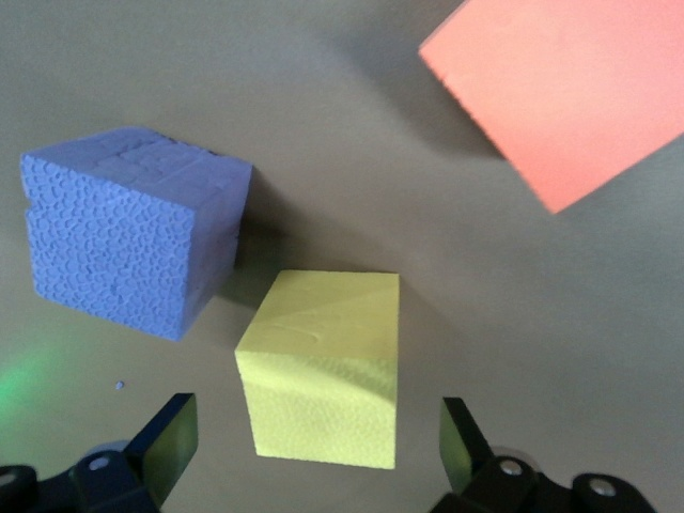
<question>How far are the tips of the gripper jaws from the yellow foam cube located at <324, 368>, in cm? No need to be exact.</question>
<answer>That's about 3 centimeters.</answer>
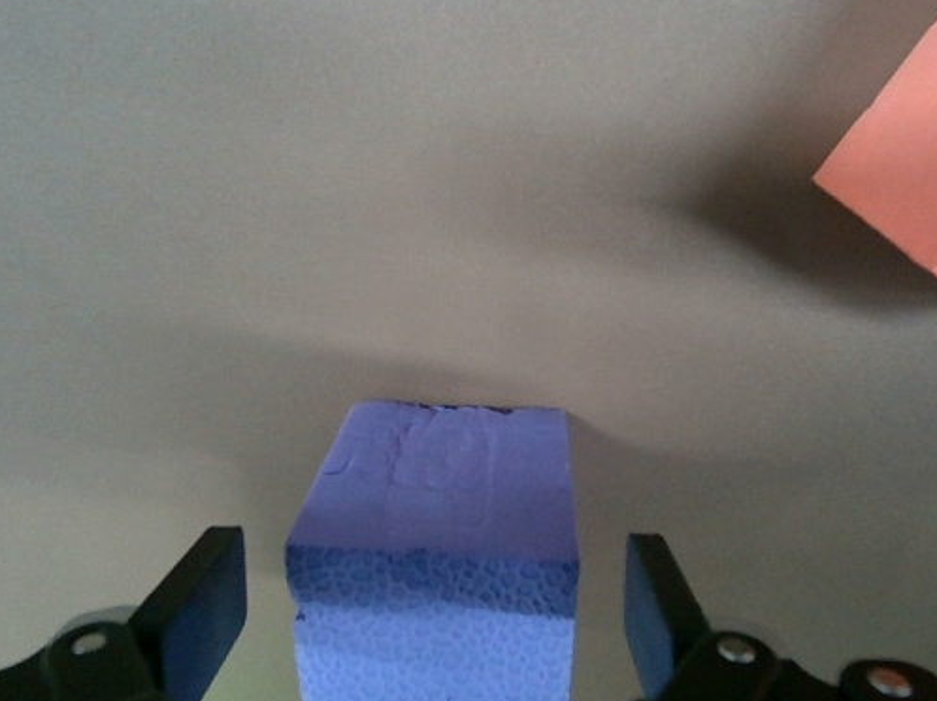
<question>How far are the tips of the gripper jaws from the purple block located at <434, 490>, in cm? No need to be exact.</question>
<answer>That's about 2 centimeters.</answer>
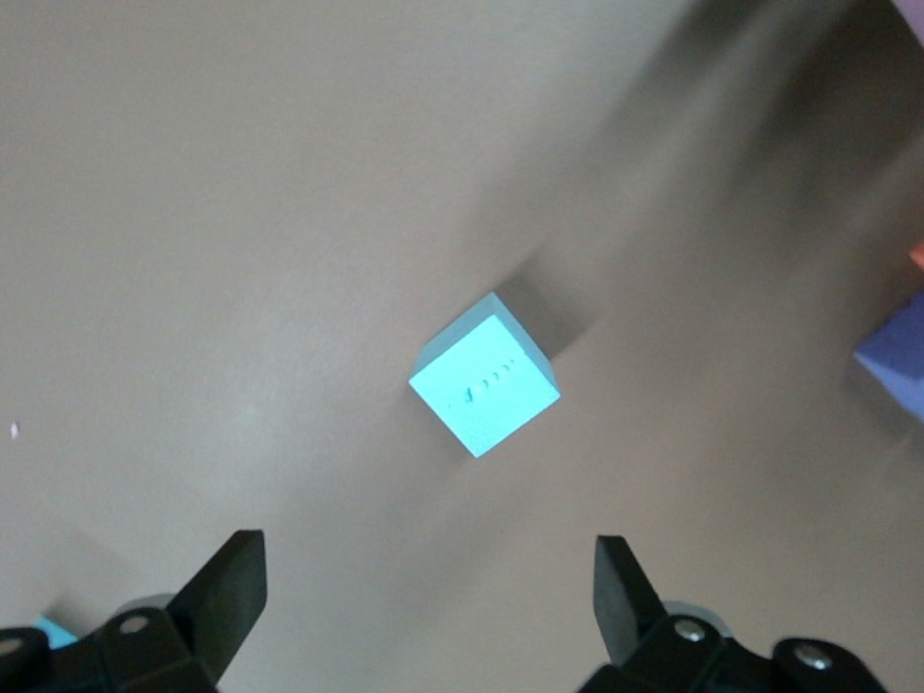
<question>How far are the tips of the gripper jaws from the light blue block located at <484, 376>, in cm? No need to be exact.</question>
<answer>That's about 14 centimeters.</answer>
